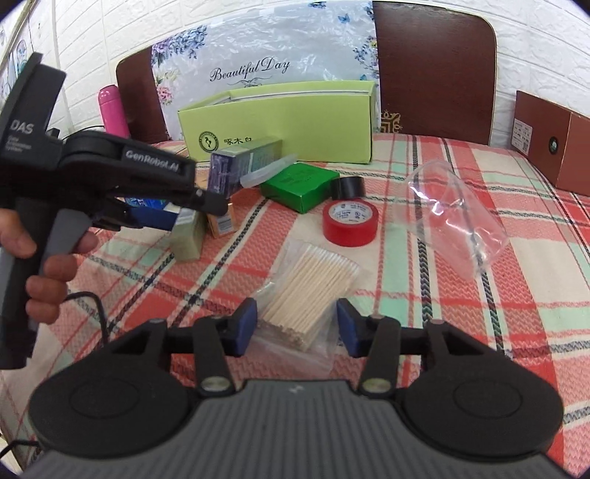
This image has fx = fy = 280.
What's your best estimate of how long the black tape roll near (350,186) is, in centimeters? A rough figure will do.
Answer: Estimated 3 centimeters.
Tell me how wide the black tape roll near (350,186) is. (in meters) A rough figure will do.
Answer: About 0.02 meters, judging by the image.
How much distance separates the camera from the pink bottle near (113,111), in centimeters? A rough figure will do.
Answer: Roughly 52 centimeters.
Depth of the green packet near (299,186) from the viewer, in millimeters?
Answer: 263 millimeters or so.
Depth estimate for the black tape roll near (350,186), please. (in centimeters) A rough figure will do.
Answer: It's roughly 24 centimeters from the lens.
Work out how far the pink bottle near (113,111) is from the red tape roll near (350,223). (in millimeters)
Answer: approx 668 millimeters
